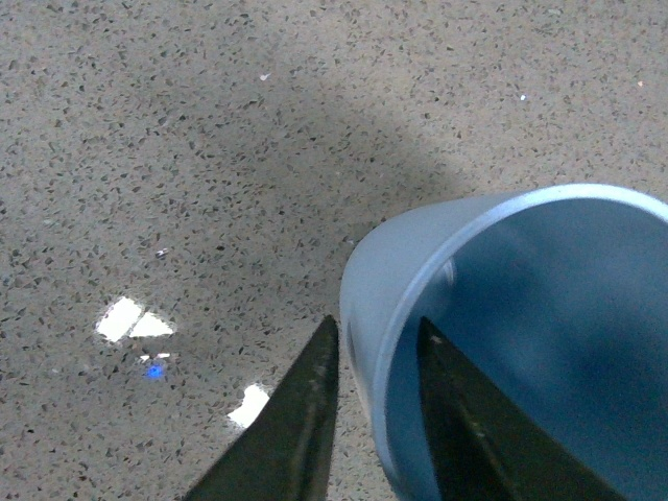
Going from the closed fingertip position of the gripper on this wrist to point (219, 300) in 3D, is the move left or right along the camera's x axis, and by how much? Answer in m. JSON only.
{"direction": "left", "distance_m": 0.054}

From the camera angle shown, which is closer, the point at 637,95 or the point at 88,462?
the point at 88,462

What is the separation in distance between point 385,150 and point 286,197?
4.9cm

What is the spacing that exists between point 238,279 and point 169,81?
8.1cm

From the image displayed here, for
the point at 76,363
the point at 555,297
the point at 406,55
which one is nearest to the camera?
the point at 555,297

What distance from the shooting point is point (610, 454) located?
0.327 ft

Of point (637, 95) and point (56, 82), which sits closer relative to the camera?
point (56, 82)

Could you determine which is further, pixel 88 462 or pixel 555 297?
pixel 88 462

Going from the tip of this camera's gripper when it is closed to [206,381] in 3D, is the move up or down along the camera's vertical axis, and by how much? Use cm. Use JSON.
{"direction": "down", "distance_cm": 2.8}

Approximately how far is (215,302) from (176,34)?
10.5 centimetres

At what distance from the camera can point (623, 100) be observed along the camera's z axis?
22.1 cm

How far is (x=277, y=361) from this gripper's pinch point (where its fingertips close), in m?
0.079

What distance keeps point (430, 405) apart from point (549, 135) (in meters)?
0.175

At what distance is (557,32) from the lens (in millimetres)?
210

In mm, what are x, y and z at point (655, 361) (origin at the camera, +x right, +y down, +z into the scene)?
(78, 25, 100)

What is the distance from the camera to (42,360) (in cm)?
14.9

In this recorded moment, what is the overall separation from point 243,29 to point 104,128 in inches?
2.65

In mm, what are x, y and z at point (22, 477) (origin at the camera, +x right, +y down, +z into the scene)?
(-112, 79, 148)

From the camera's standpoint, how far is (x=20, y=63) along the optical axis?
0.483 ft

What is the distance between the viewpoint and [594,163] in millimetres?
215

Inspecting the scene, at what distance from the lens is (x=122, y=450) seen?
0.156 m

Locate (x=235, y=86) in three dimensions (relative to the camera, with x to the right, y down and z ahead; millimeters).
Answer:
(-39, -68, 167)

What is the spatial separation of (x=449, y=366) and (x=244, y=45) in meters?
0.150

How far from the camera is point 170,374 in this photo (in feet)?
0.526

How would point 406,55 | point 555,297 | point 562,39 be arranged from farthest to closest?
point 562,39 → point 406,55 → point 555,297

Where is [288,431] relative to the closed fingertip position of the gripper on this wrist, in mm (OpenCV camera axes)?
(-16, 6, -37)

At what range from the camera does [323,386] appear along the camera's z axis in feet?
0.249
